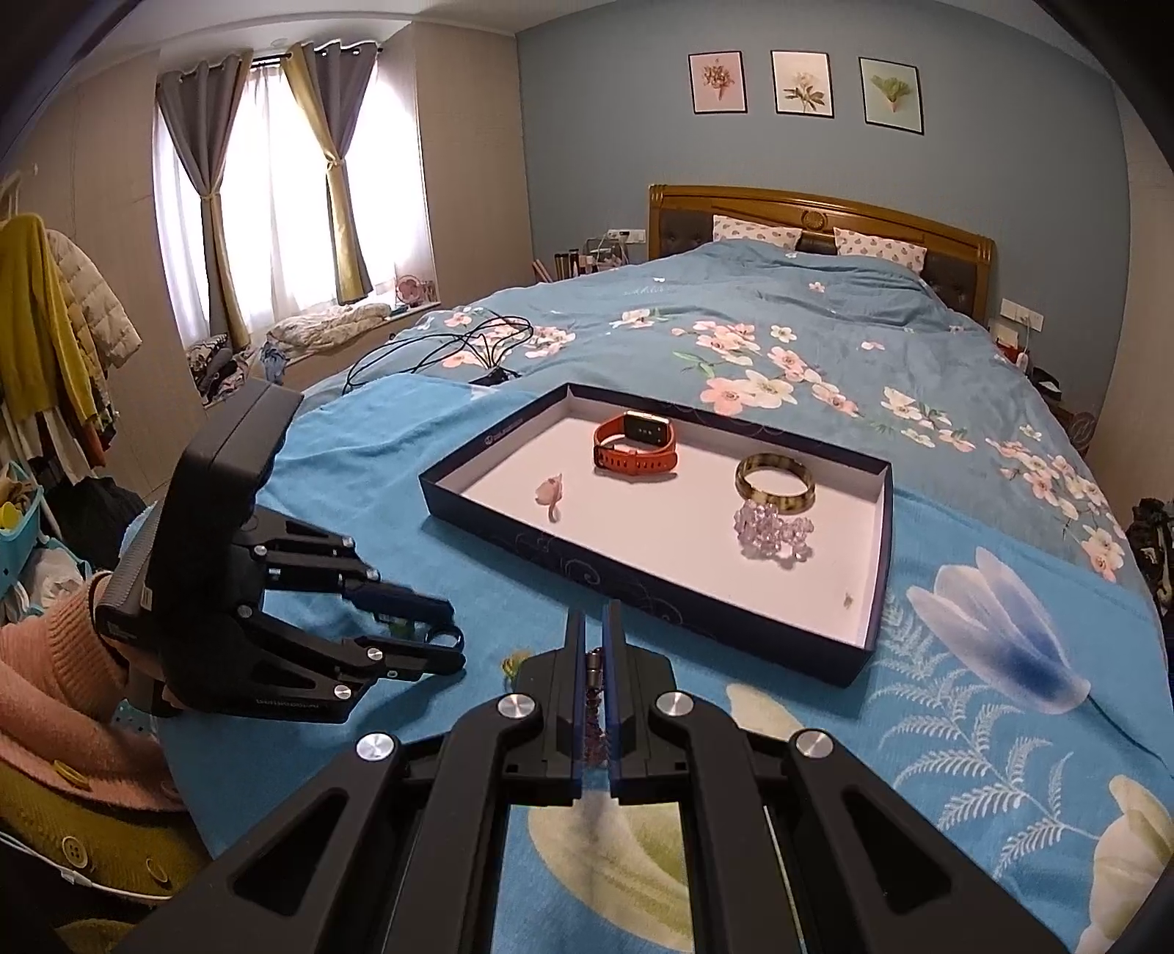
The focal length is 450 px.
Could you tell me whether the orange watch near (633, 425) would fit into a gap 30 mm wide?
No.
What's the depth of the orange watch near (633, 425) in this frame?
372 mm.
